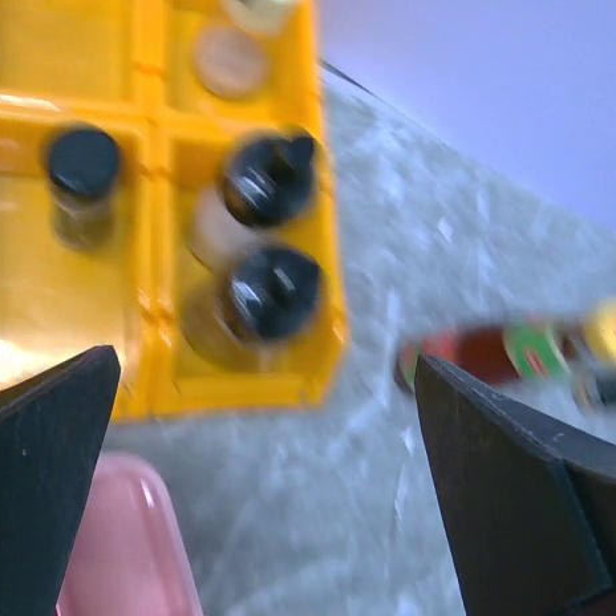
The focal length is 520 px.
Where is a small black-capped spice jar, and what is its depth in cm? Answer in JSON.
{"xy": [82, 157], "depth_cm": 27.1}
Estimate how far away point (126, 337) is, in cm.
34.7
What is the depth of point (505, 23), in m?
0.39
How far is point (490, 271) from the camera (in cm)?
50.0
